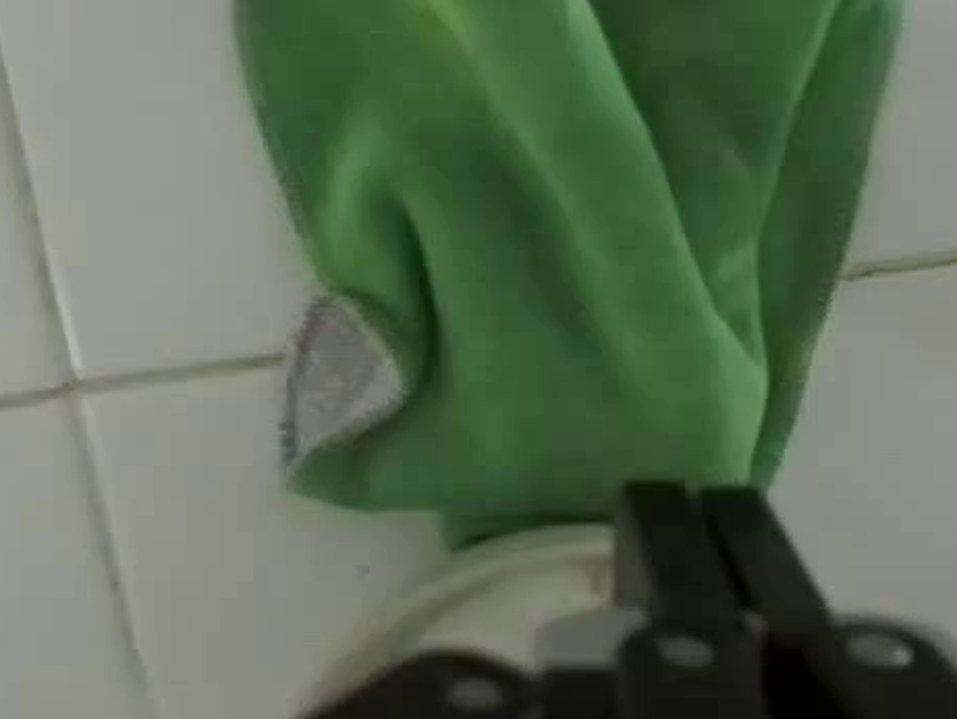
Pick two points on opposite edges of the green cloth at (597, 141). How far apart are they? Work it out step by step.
Physical size: about 11.7 cm
Endpoints: (276, 180), (880, 108)
Size in pixels = sqrt((880 - 276)^2 + (180 - 108)^2) = 608 px
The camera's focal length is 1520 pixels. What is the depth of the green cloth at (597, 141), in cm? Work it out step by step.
Depth = focal length * physical size / size in pixels = 1520 * 11.7 / 608 = 29.2 cm
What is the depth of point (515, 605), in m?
0.307
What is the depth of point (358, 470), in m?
0.303
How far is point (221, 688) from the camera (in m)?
0.338
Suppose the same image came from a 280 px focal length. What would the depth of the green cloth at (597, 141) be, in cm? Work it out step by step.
Depth = focal length * physical size / size in pixels = 280 * 11.7 / 608 = 5.4 cm
